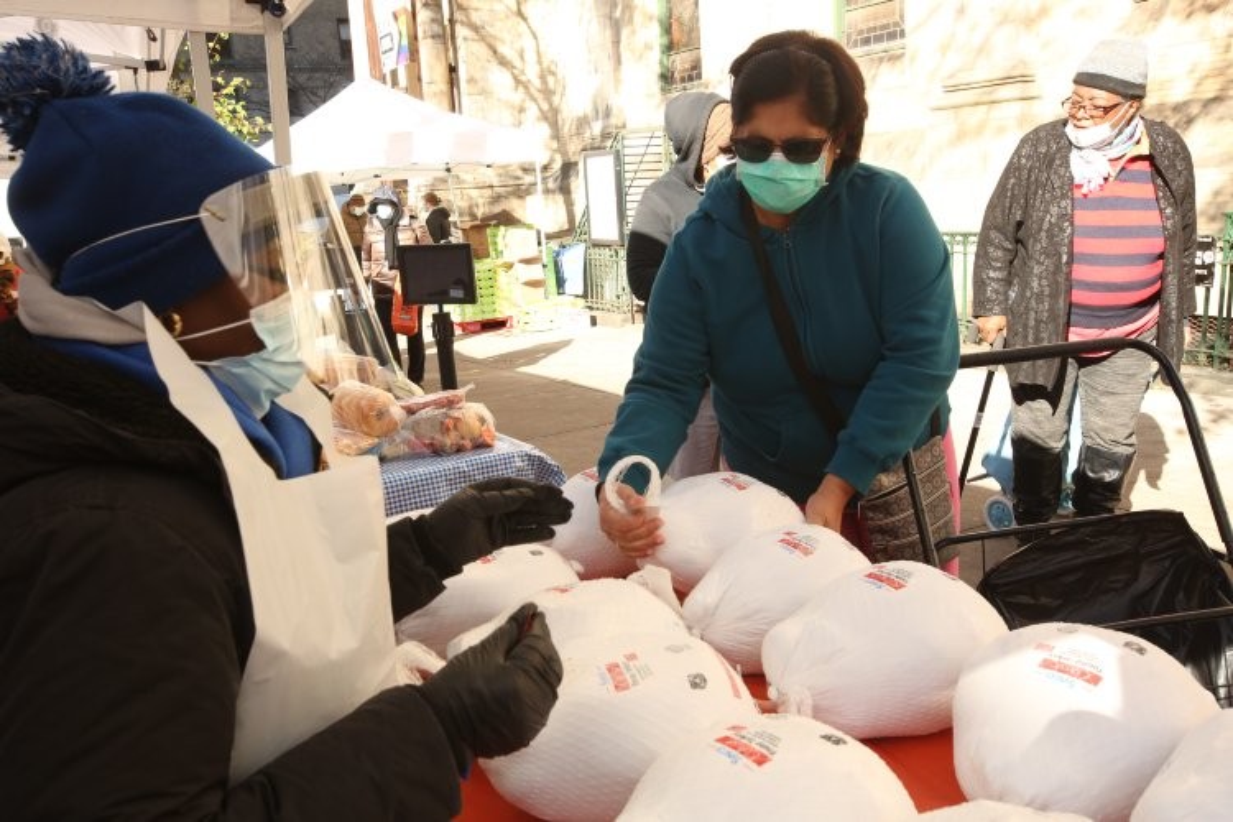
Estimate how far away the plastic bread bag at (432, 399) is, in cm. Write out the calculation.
Edges: (399, 403), (474, 387)
Physical span ≈ 25.5 cm
Span in pixels = √((474 − 399)² + (403 − 387)²) = 77 px
Focal length ≈ 1030 px
Depth = focal length × physical span ÷ span in pixels = 1030 × 25.5 ÷ 77 = 341.1 cm
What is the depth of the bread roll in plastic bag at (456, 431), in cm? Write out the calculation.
Edges: (409, 436), (495, 422)
Physical span ≈ 28.0 cm
Span in pixels = √((495 − 409)² + (436 − 422)²) = 87 px
Depth = focal length × physical span ÷ span in pixels = 1030 × 28.0 ÷ 87 = 331.5 cm
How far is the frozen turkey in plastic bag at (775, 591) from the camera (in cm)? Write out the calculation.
Edges: (837, 533), (718, 652)
Physical span ≈ 28.0 cm
Span in pixels = √((837 − 718)² + (652 − 533)²) = 168 px
Depth = focal length × physical span ÷ span in pixels = 1030 × 28.0 ÷ 168 = 171.7 cm
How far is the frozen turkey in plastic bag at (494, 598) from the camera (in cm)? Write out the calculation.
Edges: (401, 641), (558, 552)
Physical span ≈ 31.7 cm
Span in pixels = √((558 − 401)² + (641 − 552)²) = 180 px
Depth = focal length × physical span ÷ span in pixels = 1030 × 31.7 ÷ 180 = 181.4 cm
